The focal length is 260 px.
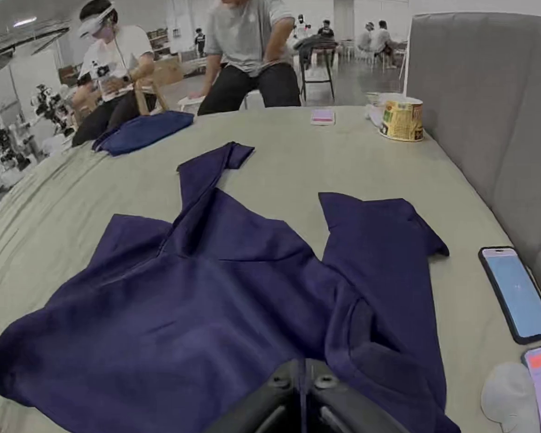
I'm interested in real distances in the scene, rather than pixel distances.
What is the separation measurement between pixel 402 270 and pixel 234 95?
1299 mm

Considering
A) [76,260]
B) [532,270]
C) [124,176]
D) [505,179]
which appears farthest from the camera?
[124,176]

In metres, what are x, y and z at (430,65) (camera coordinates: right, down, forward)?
(0.439, -0.454, 0.589)

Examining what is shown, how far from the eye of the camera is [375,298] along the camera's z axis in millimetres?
258

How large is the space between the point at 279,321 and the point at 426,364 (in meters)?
0.157

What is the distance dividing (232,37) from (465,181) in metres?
1.375

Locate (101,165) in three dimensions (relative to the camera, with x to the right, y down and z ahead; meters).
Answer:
(-0.574, -0.185, 0.776)

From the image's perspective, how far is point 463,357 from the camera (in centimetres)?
20.2

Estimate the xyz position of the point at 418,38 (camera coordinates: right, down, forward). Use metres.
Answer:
(0.446, -0.597, 0.636)

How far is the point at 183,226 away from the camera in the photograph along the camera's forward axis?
1.297 ft

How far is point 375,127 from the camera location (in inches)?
28.22

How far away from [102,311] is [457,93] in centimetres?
79.7

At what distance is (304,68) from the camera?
2882 mm

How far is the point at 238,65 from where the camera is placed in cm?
133.4

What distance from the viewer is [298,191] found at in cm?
47.7

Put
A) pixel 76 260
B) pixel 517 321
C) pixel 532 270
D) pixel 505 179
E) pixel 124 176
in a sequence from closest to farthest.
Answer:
pixel 517 321, pixel 532 270, pixel 505 179, pixel 76 260, pixel 124 176

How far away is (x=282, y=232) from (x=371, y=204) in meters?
0.147

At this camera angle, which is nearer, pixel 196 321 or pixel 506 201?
pixel 196 321

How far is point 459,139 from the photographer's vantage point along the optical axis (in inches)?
19.17

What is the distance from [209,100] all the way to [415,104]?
1.019 metres

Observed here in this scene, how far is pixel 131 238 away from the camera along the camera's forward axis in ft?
1.311

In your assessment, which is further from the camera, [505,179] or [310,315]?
[505,179]

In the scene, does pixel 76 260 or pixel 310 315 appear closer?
pixel 310 315
